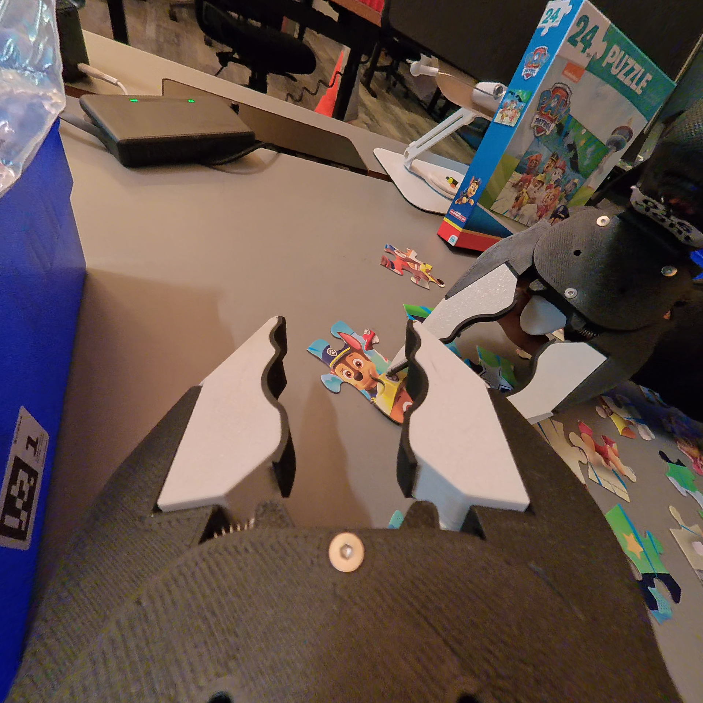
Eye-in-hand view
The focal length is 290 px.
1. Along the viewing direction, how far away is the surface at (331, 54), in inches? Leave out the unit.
154.5
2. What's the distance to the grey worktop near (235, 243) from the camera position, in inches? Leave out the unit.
9.4
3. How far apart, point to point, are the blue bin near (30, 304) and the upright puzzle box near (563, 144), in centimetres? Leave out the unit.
45.8
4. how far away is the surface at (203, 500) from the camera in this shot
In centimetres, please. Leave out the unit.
6.2
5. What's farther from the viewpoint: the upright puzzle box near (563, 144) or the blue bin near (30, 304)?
upright puzzle box
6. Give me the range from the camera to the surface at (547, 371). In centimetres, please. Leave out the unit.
16.9
